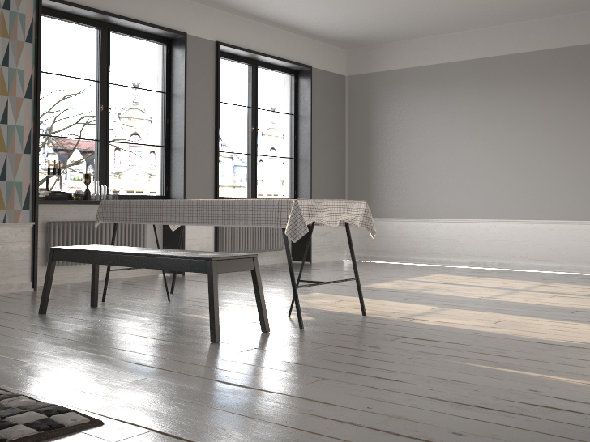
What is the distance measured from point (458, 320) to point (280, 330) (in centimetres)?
122

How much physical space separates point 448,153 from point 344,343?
582cm

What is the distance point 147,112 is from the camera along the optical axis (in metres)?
47.2

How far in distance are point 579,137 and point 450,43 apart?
2063mm

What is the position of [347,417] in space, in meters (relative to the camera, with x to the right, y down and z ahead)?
(0.18, 0.68, 2.55)

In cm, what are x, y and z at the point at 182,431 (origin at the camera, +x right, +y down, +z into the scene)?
(-37, 68, 237)

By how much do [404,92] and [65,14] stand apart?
4708 millimetres

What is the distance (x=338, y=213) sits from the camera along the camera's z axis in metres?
4.69

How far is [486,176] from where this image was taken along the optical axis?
8.95 meters

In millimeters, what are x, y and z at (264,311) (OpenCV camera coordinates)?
(-179, 528, 4237)

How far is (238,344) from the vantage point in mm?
3869

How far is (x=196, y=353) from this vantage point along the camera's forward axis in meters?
3.63

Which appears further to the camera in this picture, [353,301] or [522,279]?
[522,279]

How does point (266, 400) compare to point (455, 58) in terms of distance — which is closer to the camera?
point (266, 400)

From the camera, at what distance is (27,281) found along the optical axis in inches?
245

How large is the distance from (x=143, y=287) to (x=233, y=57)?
3.37 m

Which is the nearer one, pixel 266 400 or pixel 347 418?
pixel 347 418

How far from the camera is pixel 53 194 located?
6421 millimetres

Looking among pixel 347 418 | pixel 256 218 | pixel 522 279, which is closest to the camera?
pixel 347 418

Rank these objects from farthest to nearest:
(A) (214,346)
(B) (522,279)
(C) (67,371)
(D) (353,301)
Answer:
1. (B) (522,279)
2. (D) (353,301)
3. (A) (214,346)
4. (C) (67,371)

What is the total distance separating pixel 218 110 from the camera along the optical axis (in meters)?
8.04

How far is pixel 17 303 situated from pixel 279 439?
3.75 meters

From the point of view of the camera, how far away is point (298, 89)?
9564mm
